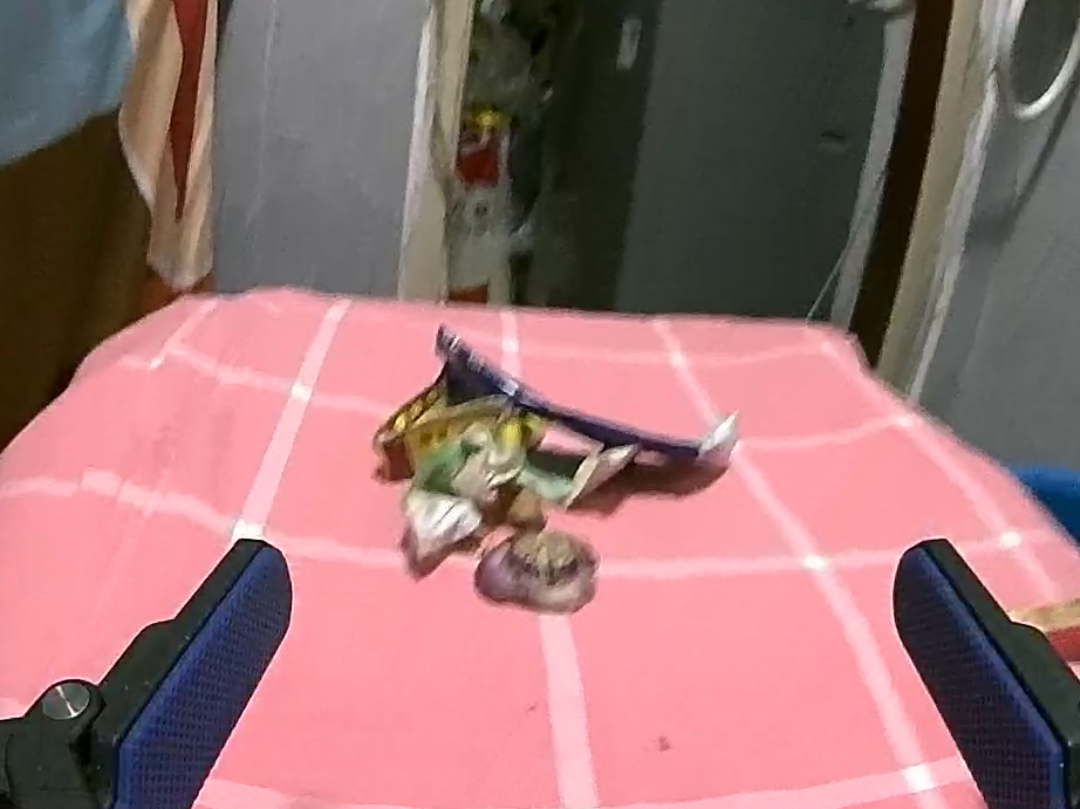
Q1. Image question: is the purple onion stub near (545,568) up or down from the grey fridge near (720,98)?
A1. Down

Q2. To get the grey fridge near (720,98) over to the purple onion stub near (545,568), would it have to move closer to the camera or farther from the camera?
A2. Closer

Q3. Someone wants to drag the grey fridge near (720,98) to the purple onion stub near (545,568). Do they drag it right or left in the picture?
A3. Left

